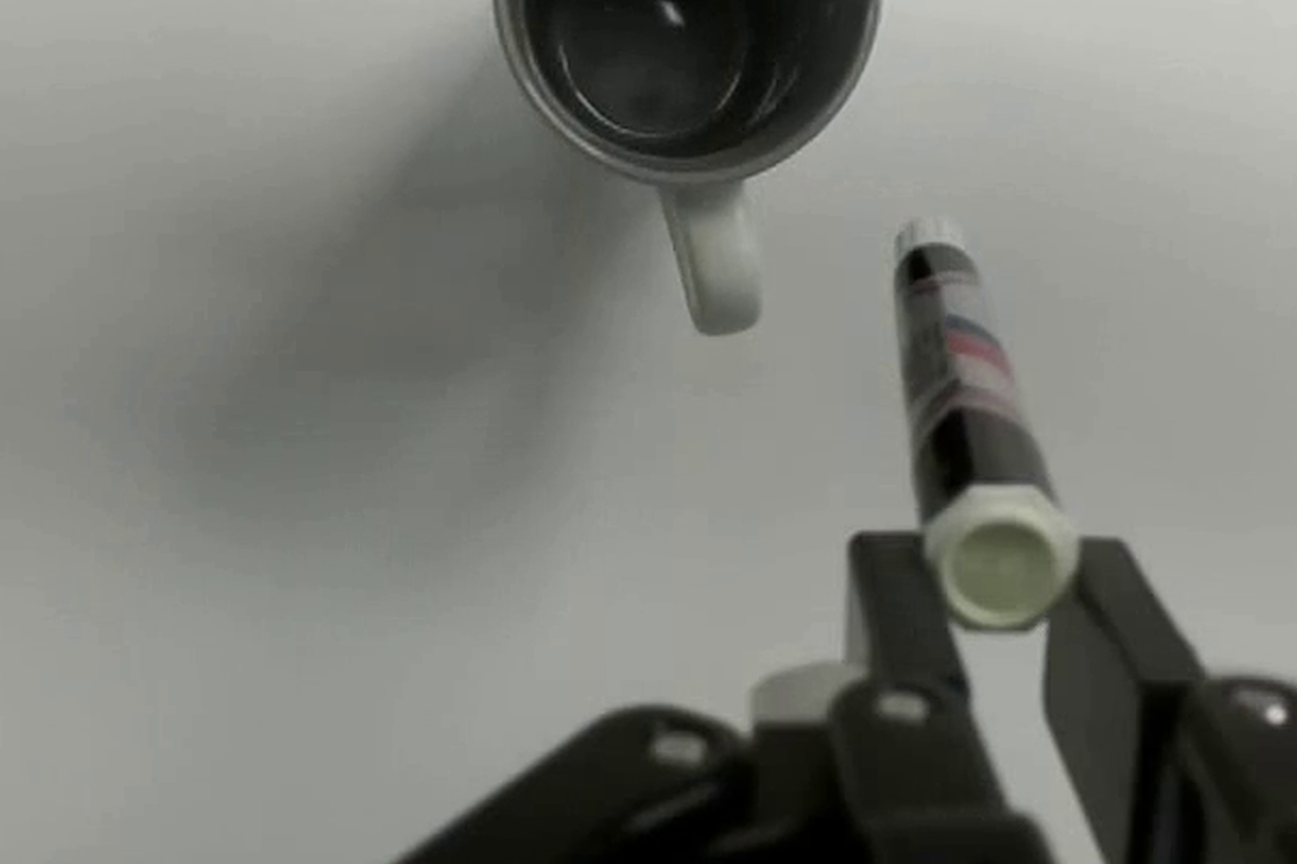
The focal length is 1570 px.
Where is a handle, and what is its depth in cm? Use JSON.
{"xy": [712, 239], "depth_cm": 37.3}
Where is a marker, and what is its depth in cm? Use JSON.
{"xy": [997, 528], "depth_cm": 16.1}
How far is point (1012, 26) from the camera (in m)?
0.474
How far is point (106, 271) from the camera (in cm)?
45.9
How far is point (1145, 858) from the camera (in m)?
0.140
